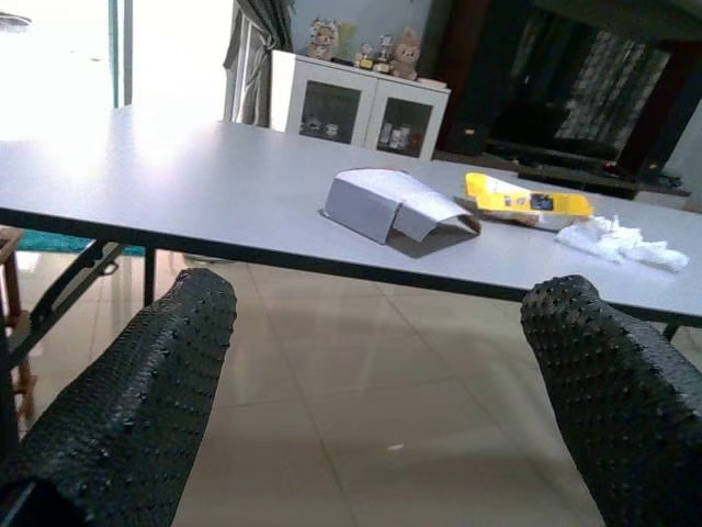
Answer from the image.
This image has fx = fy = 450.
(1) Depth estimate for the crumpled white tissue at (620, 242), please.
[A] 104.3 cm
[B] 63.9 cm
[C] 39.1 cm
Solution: B
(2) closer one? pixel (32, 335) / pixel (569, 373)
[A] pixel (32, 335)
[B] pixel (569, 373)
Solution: B
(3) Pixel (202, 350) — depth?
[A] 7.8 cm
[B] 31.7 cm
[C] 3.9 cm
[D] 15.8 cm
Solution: A
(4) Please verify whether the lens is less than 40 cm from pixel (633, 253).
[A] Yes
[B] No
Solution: B
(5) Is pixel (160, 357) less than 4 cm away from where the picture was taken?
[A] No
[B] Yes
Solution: A
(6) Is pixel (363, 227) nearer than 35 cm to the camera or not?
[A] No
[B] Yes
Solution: A
